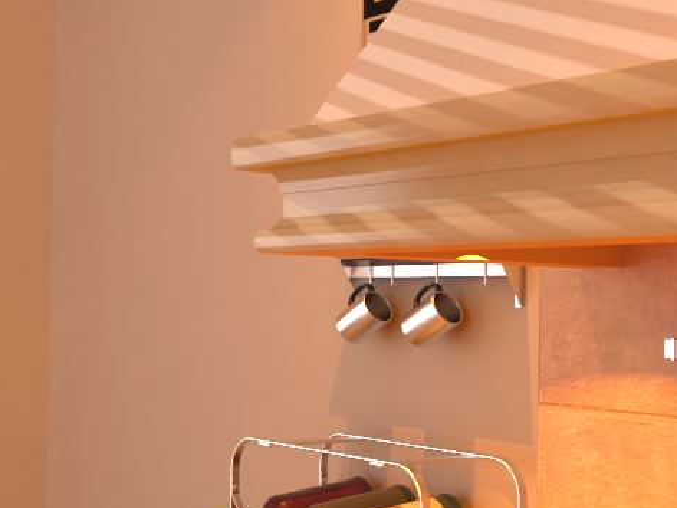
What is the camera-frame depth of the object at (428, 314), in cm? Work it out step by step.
Edges: (407, 339), (450, 296)
True size parallel to the image plane ≈ 10.1 cm
Size in pixels = √((450 − 407)² + (339 − 296)²) = 61 px
Focal length ≈ 1270 px
Depth = focal length × true size ÷ size in pixels = 1270 × 10.1 ÷ 61 = 210.3 cm
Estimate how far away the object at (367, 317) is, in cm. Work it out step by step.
Edges: (341, 335), (381, 295)
True size parallel to the image plane ≈ 10.1 cm
Size in pixels = √((381 − 341)² + (335 − 295)²) = 57 px
Depth = focal length × true size ÷ size in pixels = 1270 × 10.1 ÷ 57 = 225.0 cm
